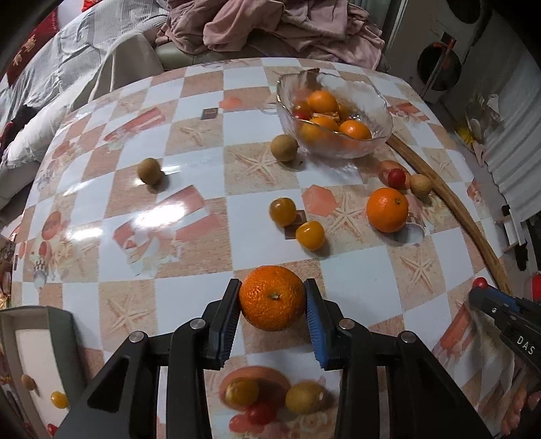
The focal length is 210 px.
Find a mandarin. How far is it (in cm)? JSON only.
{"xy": [271, 294], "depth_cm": 9.7}
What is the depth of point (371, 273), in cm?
15.5
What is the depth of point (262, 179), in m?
0.183
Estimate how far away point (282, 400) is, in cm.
11.5
